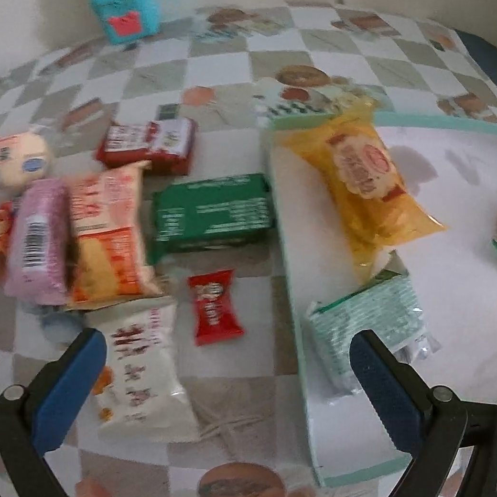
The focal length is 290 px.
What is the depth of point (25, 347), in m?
0.180
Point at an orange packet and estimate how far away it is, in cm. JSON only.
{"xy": [378, 210], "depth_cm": 14.5}
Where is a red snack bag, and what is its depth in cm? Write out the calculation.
Pixel: (216, 318)
Opposite edges: (208, 273), (220, 340)
Apparent span = sqrt((220 - 208)^2 + (340 - 273)^2) = 68 px
Actual span ≈ 4.0 cm
Distance from the camera = focal length * actual span / apparent span = 290 * 4.0 / 68 = 17.1 cm
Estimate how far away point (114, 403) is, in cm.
14.7
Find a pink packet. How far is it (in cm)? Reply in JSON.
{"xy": [35, 279], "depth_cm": 16.7}
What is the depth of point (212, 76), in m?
0.261
